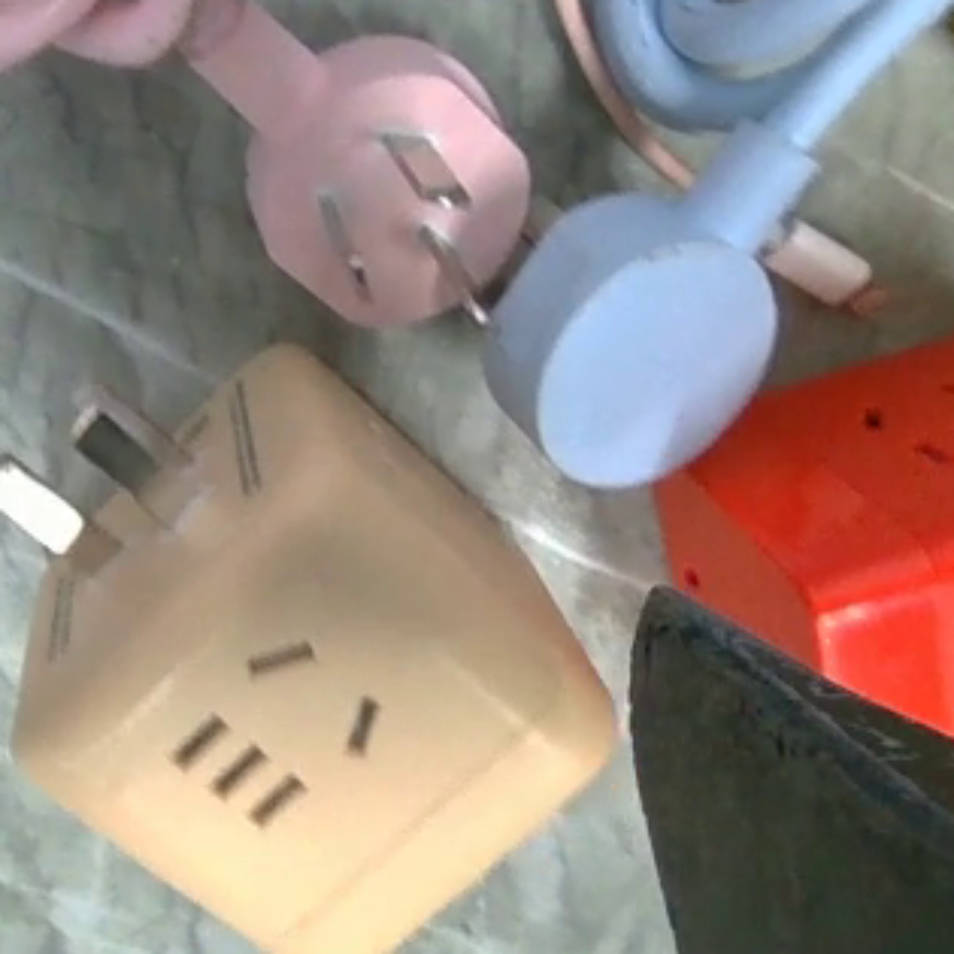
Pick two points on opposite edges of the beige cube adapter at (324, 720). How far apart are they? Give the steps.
Physical size ≈ 8.0 cm
Edges: (76, 437), (469, 886)
Apparent size = √((469 - 76)² + (886 - 437)²) = 597 px
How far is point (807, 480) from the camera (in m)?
0.174
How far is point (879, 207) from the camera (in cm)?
19.9
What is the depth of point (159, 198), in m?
0.188
